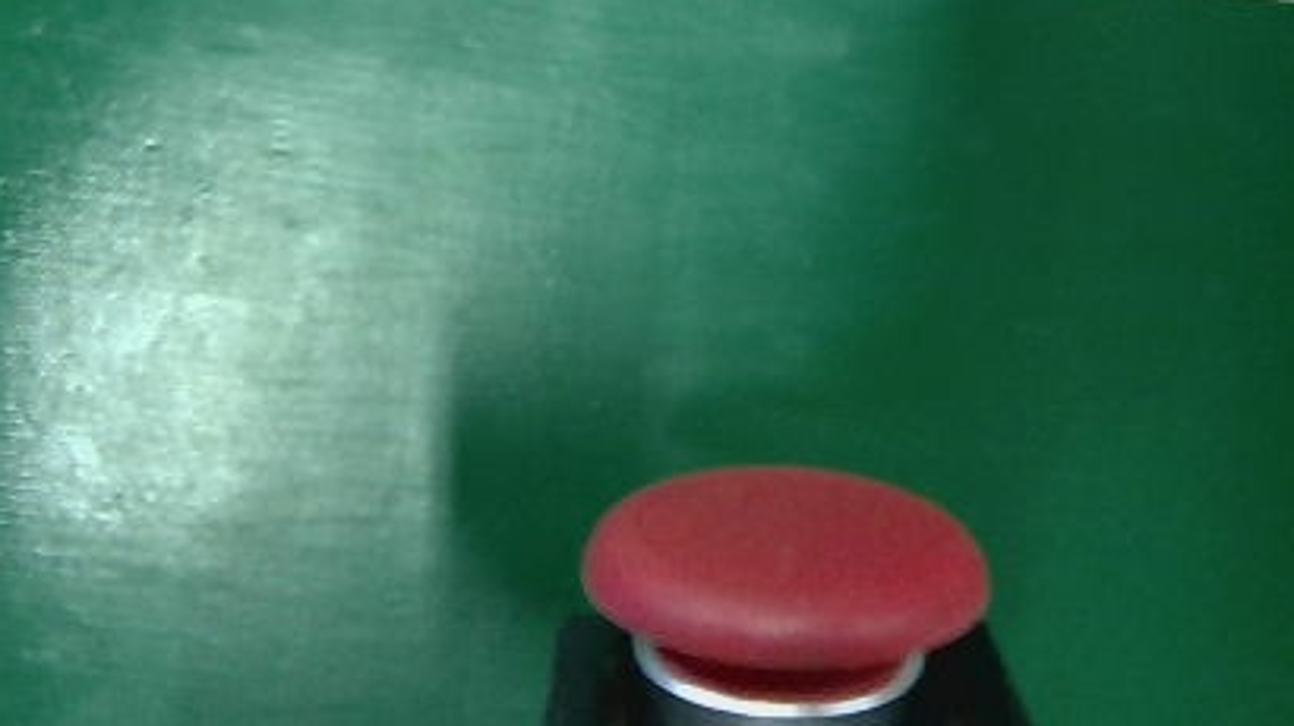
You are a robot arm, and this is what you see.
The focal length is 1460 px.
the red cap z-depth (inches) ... 6
